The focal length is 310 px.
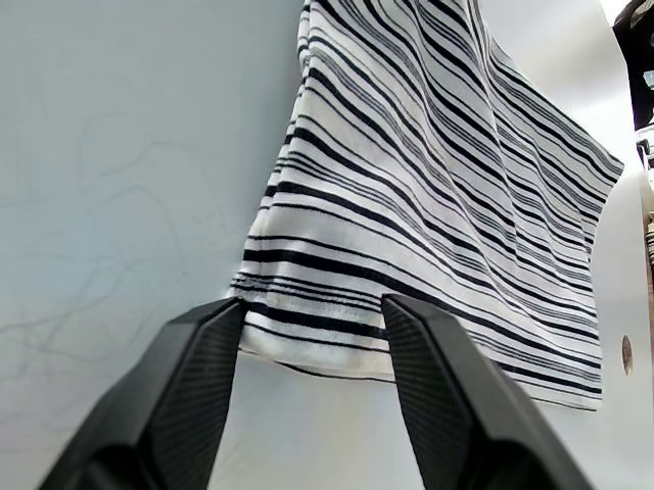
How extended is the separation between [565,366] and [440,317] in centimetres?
22.2

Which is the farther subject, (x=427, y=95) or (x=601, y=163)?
(x=601, y=163)

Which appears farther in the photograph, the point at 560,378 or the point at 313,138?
the point at 560,378

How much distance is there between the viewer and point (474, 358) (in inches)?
2.50

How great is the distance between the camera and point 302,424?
11.7 cm

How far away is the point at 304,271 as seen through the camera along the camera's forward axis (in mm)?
107

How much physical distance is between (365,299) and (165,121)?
93mm

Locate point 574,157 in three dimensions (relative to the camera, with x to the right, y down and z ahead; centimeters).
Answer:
(21.7, -9.5, 26.9)

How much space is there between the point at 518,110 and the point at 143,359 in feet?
0.96

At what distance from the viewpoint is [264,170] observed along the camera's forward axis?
0.12 meters

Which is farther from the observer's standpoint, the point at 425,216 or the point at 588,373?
the point at 588,373

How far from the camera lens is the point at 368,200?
0.12 metres

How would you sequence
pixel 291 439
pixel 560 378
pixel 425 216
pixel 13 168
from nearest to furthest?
pixel 13 168
pixel 291 439
pixel 425 216
pixel 560 378

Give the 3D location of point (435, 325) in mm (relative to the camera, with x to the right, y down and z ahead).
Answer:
(26, 14, 73)

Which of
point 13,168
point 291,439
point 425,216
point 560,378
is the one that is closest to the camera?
point 13,168

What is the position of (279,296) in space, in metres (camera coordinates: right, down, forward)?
(-0.015, 0.010, 0.103)

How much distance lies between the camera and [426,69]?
6.97 inches

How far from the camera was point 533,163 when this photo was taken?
25.3 cm

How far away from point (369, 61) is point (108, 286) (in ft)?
0.45

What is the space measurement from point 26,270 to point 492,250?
22.1 cm

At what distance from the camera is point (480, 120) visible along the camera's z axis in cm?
19.4

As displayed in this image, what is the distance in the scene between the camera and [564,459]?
47 millimetres

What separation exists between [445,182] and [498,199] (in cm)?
5.5
